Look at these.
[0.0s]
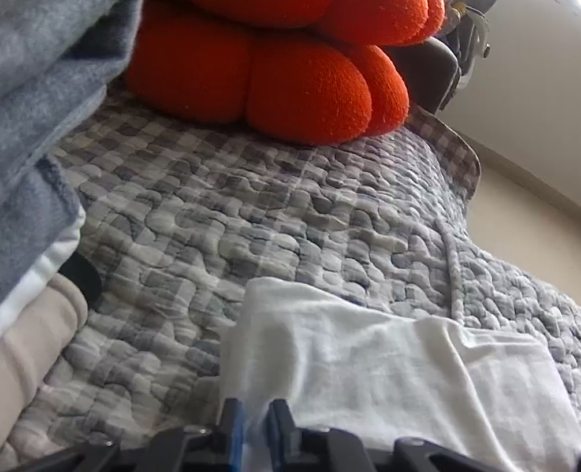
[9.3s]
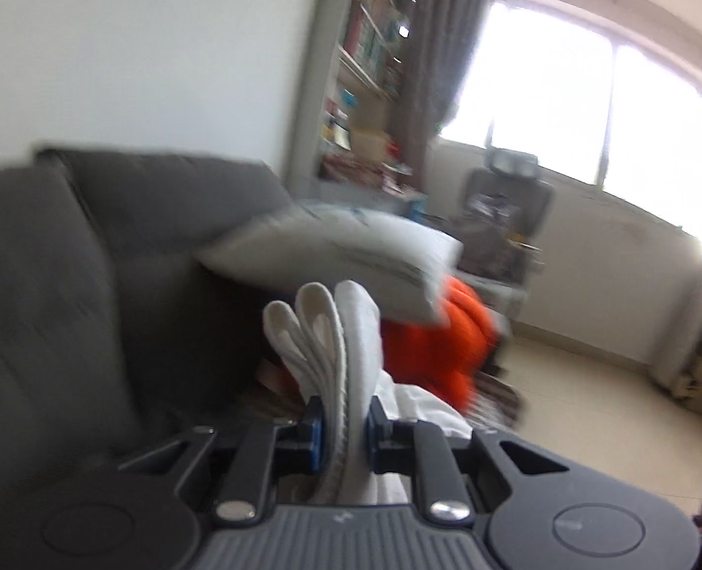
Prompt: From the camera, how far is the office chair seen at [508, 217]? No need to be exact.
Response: ~1581 mm.

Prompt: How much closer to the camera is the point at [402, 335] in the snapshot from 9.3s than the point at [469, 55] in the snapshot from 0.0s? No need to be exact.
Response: 834 mm.

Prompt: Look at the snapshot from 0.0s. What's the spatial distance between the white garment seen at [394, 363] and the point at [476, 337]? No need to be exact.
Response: ~55 mm.

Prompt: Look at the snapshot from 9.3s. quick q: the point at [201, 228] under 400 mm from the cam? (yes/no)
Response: No.

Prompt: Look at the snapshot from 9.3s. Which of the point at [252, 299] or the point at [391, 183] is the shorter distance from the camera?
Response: The point at [252, 299].

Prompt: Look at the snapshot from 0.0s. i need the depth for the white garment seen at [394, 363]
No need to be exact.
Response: ~184 mm.

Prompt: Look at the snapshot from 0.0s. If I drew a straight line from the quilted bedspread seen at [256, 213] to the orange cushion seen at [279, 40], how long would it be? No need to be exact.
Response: ~190 mm.

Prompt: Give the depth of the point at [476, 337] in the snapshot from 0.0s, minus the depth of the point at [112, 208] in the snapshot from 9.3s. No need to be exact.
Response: -236 mm.

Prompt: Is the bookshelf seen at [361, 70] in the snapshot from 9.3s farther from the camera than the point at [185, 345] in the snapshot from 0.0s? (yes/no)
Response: Yes.

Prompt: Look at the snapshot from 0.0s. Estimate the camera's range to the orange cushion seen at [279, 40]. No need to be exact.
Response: ~376 mm.

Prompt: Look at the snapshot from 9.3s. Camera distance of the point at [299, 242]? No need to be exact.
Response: ~546 mm.

